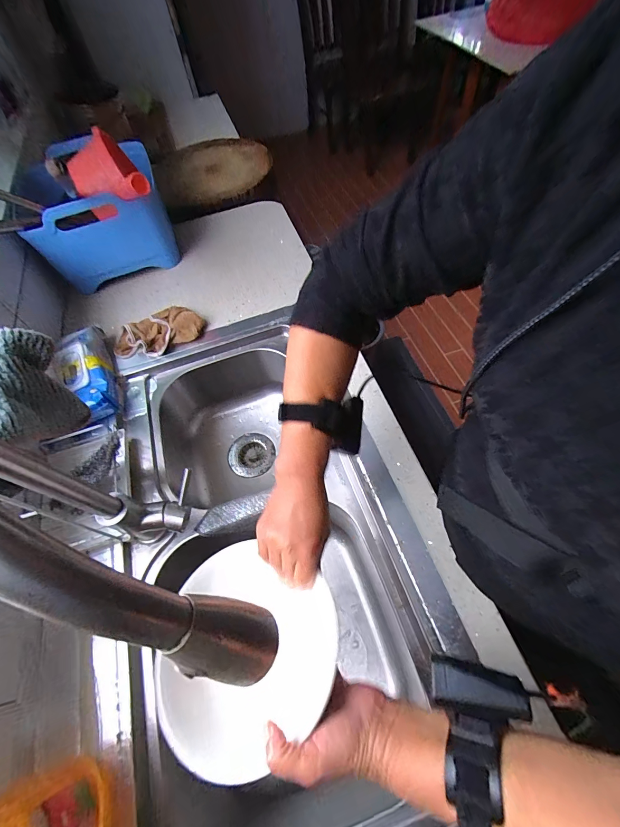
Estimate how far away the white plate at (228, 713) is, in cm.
34.9
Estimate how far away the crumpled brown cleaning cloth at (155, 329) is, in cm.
72.0
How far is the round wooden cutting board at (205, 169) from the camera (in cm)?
102.6
